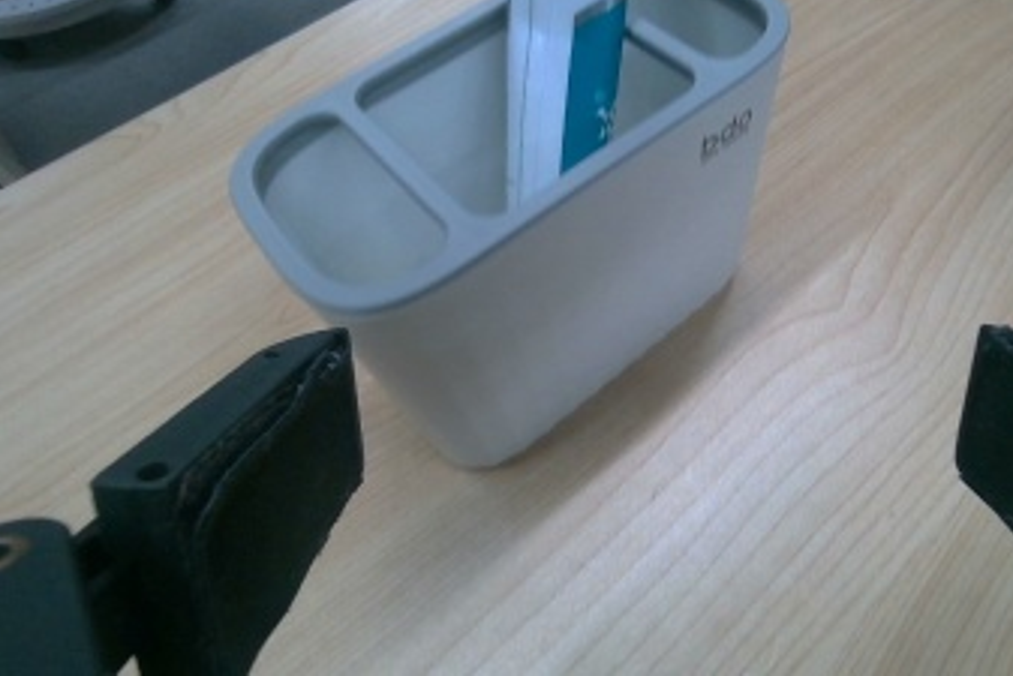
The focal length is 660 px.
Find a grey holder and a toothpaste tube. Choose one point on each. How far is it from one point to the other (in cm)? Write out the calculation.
Grey holder: pixel (551, 301), depth ≈ 17.4 cm
Toothpaste tube: pixel (569, 70), depth ≈ 17.9 cm
Gap in the image plane ≈ 6.4 cm
Depth gap = 17.9 - 17.4 = 0.5 cm
Distance = sqrt(gap in the image plane^2 + depth gap^2) = sqrt(6.4^2 + 0.5^2) = 6.4 cm
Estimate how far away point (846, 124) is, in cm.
30.9
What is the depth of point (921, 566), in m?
0.20
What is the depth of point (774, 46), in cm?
17.0
